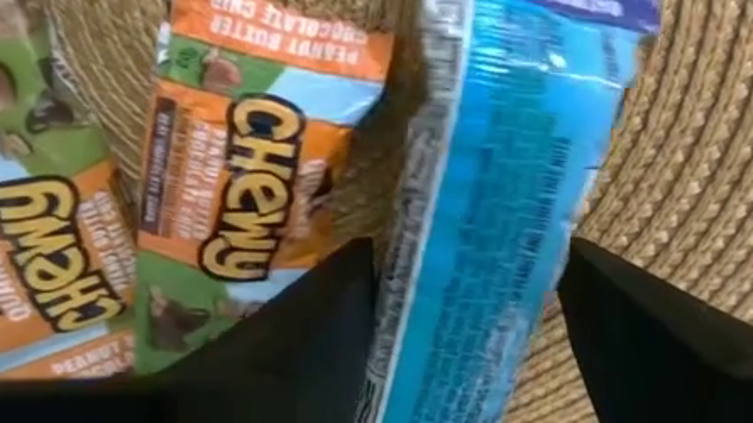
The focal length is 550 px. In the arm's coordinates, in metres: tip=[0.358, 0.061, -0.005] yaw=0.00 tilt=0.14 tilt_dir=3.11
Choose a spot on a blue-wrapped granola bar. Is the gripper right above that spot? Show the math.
Blue-wrapped granola bar: pixel (493, 180)
Going straight down, the gripper lands at: (466, 258)
Error right in the image ≈ 0.004 m
Error up in the image ≈ 0.026 m
Image right, in the arm's axes = (cos(yaw), sin(yaw)) = (cos(0.00), sin(0.00)) = (1.000, 0.000)
Image up, in the arm's axes = (-sin(yaw), cos(yaw)) = (0.000, 1.000)
Move = error right × image right + error up × image up = 0.004 × (1.000, 0.000) + 0.026 × (0.000, 1.000) = (0.004, 0.026) m
Target = tip + move = (0.358, 0.061) + (0.004, 0.026) = (0.362, 0.087) m
Distance to move = √(0.004² + 0.026²) = 0.026 m
Lined up (within 0.02 m)? 0.026 ≥ 0.02, so no
